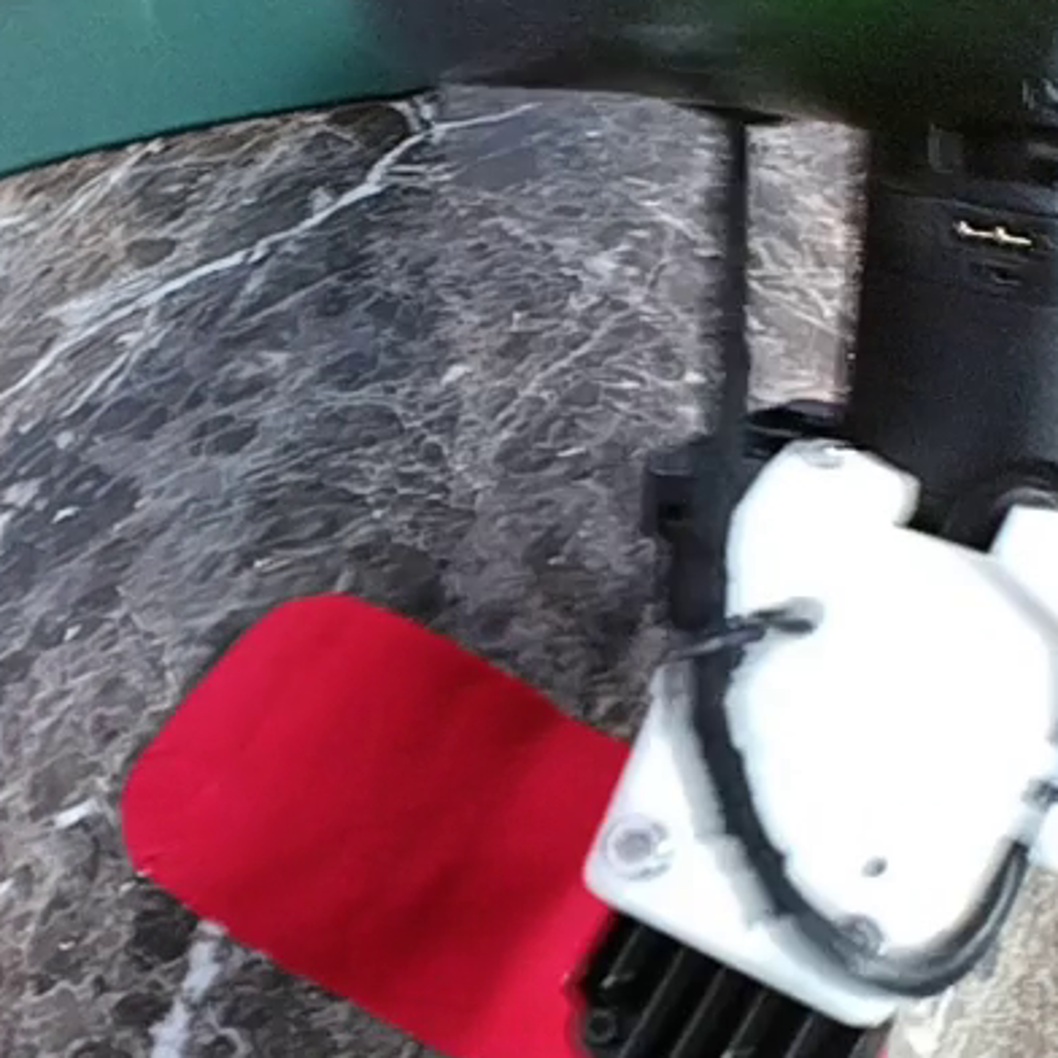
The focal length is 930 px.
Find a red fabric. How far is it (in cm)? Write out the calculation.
Position in the image: (360, 797)
Edge pixels: (325, 986), (496, 670)
Span in pixels = √((496 − 325)² + (986 − 670)²) = 359 px
True span ≈ 8.1 cm
Distance from the camera = focal length × true span ÷ span in pixels = 930 × 8.1 ÷ 359 = 21.0 cm
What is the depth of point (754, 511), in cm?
11.4
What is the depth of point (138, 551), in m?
0.226
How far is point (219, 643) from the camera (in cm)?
21.7
